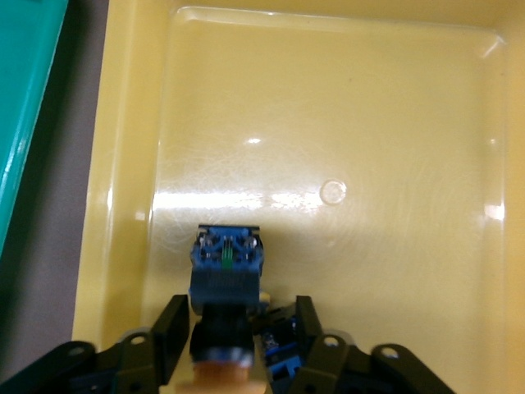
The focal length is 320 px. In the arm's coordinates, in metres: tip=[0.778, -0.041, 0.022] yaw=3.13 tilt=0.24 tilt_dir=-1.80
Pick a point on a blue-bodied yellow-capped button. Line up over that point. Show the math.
Blue-bodied yellow-capped button: pixel (225, 267)
Spot straight below the gripper: (243, 313)
Error right in the image ~ -0.008 m
Error up in the image ~ 0.026 m
Image right, in the arm's axes = (cos(yaw), sin(yaw)) = (cos(3.13), sin(3.13)) = (-1.000, 0.012)
Image up, in the arm's axes = (-sin(yaw), cos(yaw)) = (-0.012, -1.000)
Move = error right * image right + error up * image up = -0.008 * (-1.000, 0.012) + 0.026 * (-0.012, -1.000) = (0.008, -0.026) m
Target = tip + move = (0.778, -0.041) + (0.008, -0.026) = (0.786, -0.067) m
Length of the move = sqrt(0.008**2 + (-0.026)**2) = 0.027 m
Lined up to begin with (within 0.02 m)? 0.027 >= 0.02, so no
